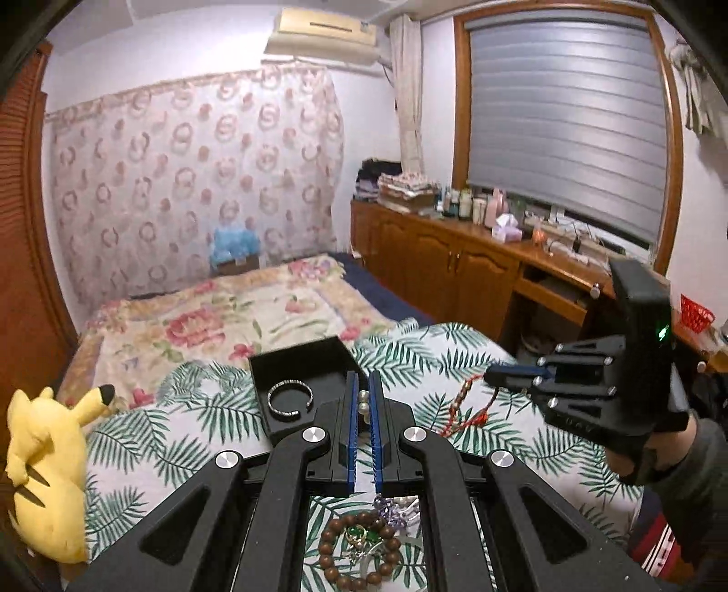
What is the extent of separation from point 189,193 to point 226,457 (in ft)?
6.715

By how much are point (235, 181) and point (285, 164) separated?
1.279 feet

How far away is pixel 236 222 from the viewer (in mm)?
1824

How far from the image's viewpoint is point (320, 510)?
22.5 cm

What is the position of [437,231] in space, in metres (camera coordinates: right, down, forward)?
(0.421, -0.455, 1.532)

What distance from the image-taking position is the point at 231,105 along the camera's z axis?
1.381 meters

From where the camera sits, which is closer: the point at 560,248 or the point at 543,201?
the point at 560,248

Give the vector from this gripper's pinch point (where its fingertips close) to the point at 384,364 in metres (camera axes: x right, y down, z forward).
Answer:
(0.032, 0.048, 0.290)

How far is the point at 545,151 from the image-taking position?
1187 mm

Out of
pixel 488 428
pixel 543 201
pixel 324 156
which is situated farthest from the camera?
pixel 324 156

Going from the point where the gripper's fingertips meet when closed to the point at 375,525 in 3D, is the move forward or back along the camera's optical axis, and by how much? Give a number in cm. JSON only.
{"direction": "forward", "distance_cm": 7.3}

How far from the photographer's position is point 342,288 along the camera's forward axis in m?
1.289

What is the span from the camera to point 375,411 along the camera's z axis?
0.095m

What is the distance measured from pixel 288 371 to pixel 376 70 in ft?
8.240

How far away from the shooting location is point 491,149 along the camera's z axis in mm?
1499

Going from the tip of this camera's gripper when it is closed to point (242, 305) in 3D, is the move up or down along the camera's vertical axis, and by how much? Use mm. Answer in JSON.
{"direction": "up", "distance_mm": 56}

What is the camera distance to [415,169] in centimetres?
194.0

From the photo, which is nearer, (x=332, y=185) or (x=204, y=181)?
(x=204, y=181)

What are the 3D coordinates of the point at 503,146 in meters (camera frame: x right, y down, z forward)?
(0.896, -1.051, 1.418)

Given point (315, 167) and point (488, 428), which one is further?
point (315, 167)

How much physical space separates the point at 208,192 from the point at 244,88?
2.636ft

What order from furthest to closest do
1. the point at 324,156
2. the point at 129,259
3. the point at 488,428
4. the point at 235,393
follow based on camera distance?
the point at 324,156 > the point at 129,259 > the point at 235,393 > the point at 488,428

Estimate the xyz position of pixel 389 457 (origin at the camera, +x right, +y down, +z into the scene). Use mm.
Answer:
(7, 43, 73)

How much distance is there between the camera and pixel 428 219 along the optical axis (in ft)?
5.264

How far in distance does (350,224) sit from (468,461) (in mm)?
2382

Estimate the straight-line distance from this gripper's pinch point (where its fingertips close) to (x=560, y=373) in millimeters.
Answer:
178

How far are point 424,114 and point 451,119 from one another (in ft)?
0.919
